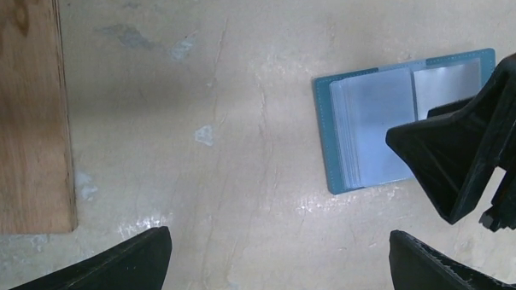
- How far am I from the wooden board near x=1, y=177, measured at the fingertips?
- 10.0 inches
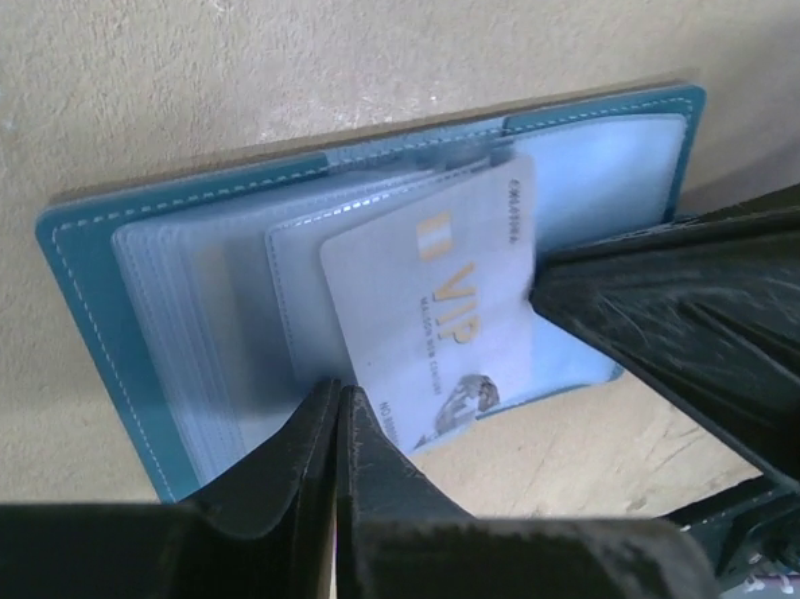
- How far am I from the card holder near x=598, y=146, measured at the fingertips?
- 3.6 inches
